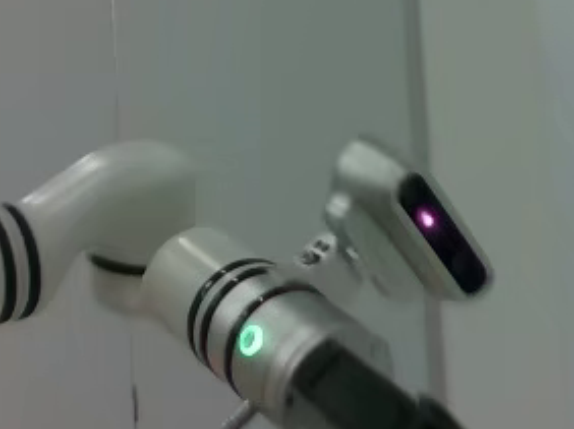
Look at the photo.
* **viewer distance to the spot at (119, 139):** 4.5 ft
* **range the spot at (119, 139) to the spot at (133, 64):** 0.3 ft
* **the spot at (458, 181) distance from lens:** 4.0 ft
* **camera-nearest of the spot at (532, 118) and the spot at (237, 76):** the spot at (532, 118)
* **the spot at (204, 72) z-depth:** 4.5 ft
